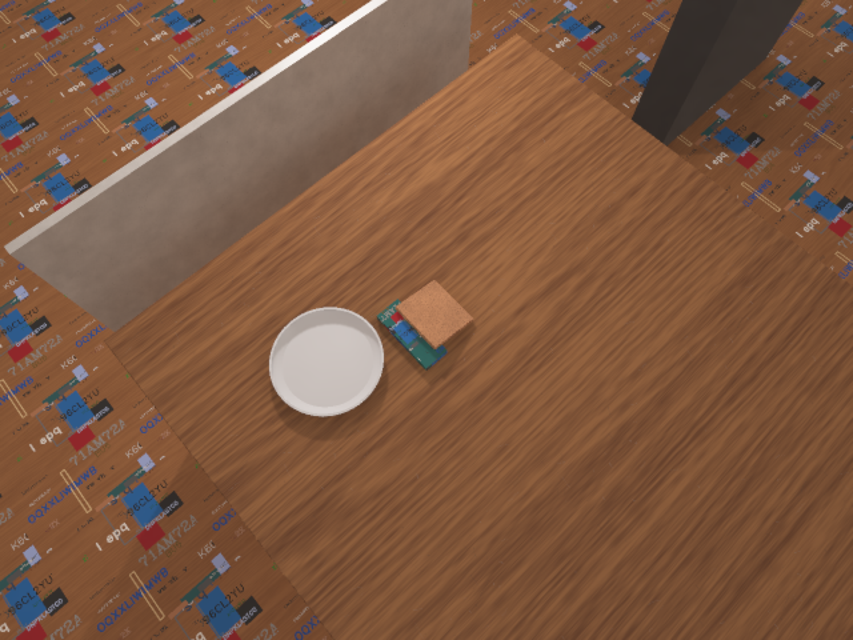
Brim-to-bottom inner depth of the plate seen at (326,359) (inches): 0.5
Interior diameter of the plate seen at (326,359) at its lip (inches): 7.3
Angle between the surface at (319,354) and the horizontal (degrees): 0
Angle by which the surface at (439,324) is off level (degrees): 11
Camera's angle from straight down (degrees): 22
